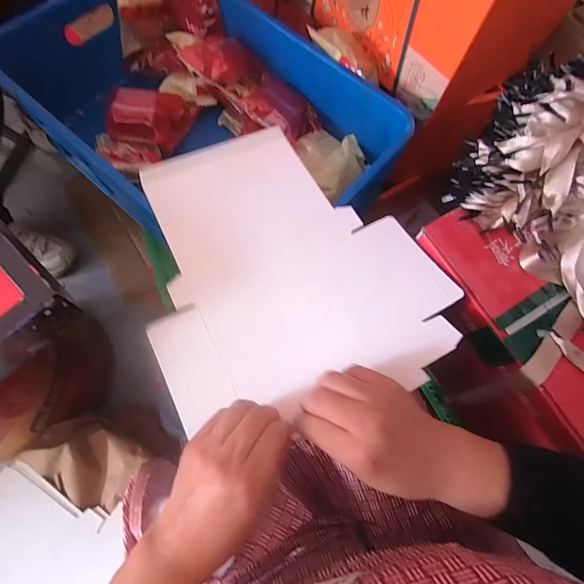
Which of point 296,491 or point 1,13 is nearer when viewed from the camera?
point 296,491

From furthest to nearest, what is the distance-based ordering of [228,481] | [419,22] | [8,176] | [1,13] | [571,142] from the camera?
[8,176] > [1,13] > [419,22] > [571,142] > [228,481]

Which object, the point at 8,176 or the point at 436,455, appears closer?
the point at 436,455

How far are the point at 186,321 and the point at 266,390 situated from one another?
0.108 m

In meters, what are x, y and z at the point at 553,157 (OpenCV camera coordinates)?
(0.241, -0.124, 0.311)

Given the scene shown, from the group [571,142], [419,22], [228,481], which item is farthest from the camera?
[419,22]

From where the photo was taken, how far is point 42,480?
521mm

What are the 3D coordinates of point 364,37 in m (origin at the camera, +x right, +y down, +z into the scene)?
(0.109, -0.383, 0.508)

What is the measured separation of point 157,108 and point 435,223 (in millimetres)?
478

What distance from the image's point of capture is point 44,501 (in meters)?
0.520

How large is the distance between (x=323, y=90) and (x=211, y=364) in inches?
17.80

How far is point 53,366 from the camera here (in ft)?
1.698

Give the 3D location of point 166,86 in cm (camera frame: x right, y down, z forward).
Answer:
(-22.7, -37.2, 61.2)

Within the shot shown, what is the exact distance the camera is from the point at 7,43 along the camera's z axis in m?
0.474

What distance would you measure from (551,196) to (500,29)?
38.3cm

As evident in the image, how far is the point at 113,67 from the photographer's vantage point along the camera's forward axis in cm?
61.9

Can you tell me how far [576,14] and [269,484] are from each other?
750 mm

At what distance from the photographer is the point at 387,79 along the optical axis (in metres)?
0.520

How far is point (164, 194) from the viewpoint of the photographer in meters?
0.388

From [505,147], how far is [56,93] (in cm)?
67.1

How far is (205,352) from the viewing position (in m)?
0.338

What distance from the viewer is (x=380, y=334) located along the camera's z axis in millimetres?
332
